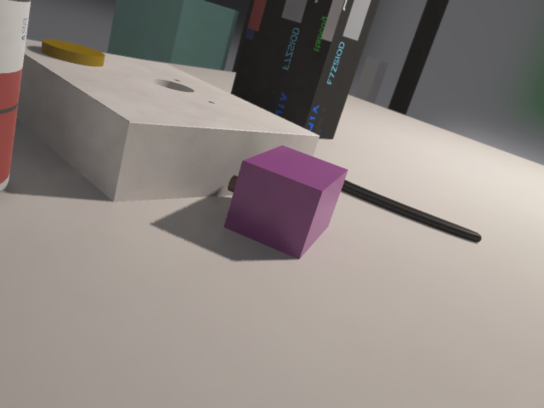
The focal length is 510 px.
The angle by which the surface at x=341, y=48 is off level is 90°.
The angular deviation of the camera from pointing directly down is 71°.
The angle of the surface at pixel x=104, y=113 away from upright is 0°.
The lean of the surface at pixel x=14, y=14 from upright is 0°.
